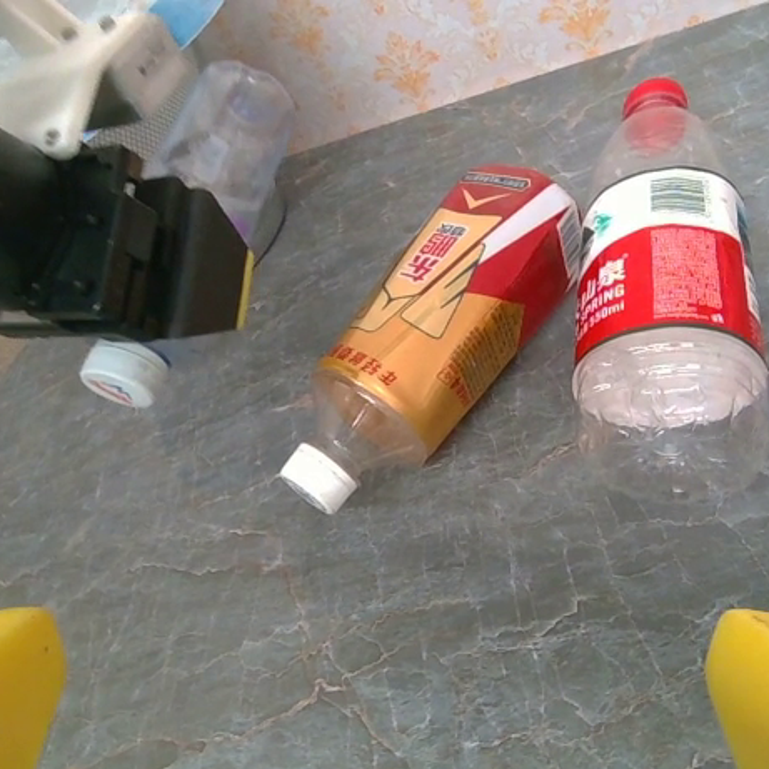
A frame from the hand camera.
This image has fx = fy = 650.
- If the red-labelled bottle at x=671, y=359 started tipping sideways toward the white cap at x=312, y=474, which side of the red-labelled bottle at x=671, y=359, left or right as the camera sees it, would need a brace?
- left
- Which one would be too big for the other's tight-fitting case, the red-labelled bottle at x=671, y=359 or the white cap at x=312, y=474?
- the red-labelled bottle
- From a fixed spot the same distance from both, which of the red-labelled bottle at x=671, y=359 or the white cap at x=312, y=474 would need less zoom to fill the frame?
- the red-labelled bottle
- Asked to hand over the right-hand one of the two as seen in the picture, which would you give, the red-labelled bottle at x=671, y=359 or the white cap at x=312, y=474?
- the red-labelled bottle
